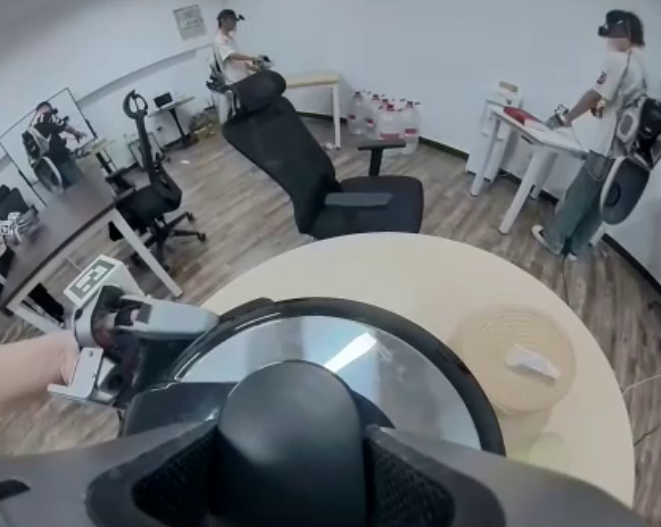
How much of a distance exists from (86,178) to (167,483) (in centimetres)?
226.9

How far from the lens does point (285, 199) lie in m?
2.110

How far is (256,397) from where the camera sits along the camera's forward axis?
8.6 cm

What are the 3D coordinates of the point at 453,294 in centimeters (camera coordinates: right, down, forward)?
(24.4, 5.4, 45.4)

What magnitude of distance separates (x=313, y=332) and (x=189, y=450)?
0.093 meters

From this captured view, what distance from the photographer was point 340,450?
0.247 ft

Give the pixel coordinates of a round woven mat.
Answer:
(520, 356)

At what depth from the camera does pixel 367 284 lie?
0.473m

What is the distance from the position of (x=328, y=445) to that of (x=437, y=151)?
3192 mm

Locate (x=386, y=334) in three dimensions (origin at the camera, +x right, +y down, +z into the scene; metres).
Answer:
(0.035, 0.042, 0.142)

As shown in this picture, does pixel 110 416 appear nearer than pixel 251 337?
No

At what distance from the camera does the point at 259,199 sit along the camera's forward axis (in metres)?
2.137

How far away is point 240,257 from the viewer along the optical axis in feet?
5.326

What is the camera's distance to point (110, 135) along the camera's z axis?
270.0cm

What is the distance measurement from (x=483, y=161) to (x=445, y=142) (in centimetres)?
90.8

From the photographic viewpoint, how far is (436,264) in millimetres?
509

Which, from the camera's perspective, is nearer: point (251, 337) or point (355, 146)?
point (251, 337)

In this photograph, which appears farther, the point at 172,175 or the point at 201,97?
the point at 201,97
